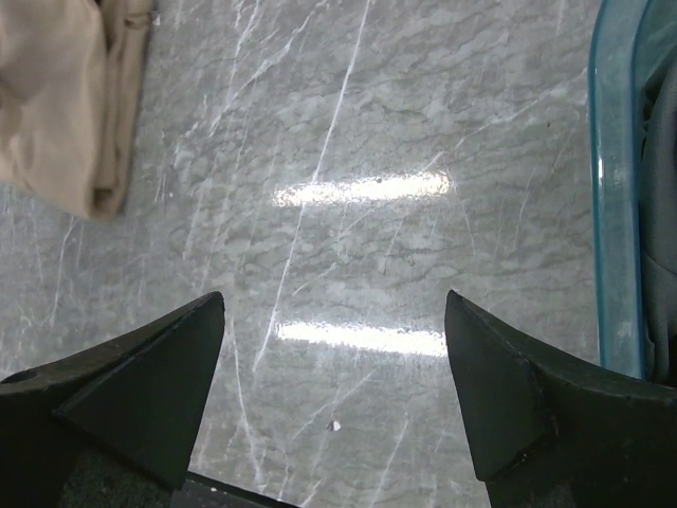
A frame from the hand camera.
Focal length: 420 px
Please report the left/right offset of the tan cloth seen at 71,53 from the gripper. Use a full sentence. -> The side offset from the fingertips to the tan cloth seen at 71,53 works out to 26.5 cm to the left.
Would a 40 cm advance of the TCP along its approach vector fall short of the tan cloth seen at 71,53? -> No
